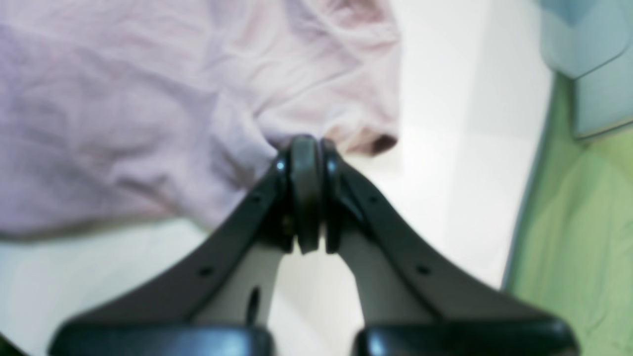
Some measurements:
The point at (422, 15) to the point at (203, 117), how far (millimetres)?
Just about 296mm.
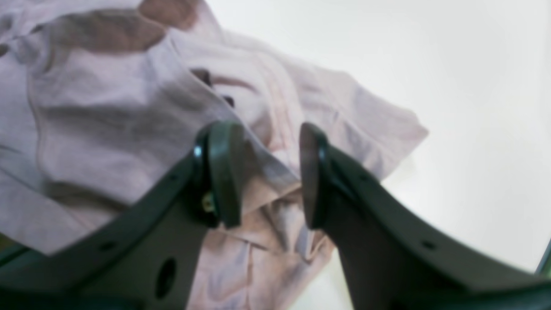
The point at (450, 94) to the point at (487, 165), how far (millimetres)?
Just about 63mm.
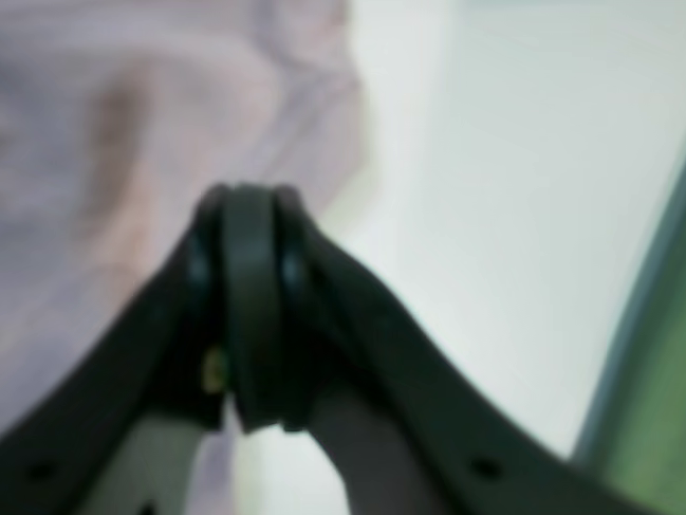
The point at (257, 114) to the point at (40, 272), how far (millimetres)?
Just about 77mm.
